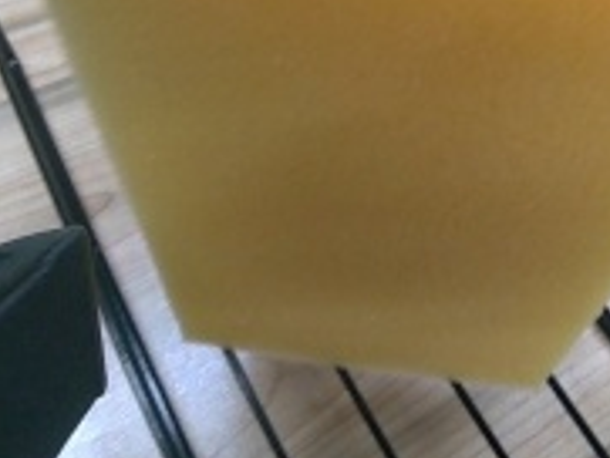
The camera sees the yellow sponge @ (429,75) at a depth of 6.6 centimeters.
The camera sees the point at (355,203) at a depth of 8.8 centimeters.
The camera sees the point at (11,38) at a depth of 22.5 centimeters.
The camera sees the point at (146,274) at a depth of 19.1 centimeters.
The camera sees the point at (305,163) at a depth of 8.2 centimeters.
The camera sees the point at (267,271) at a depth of 10.8 centimeters.
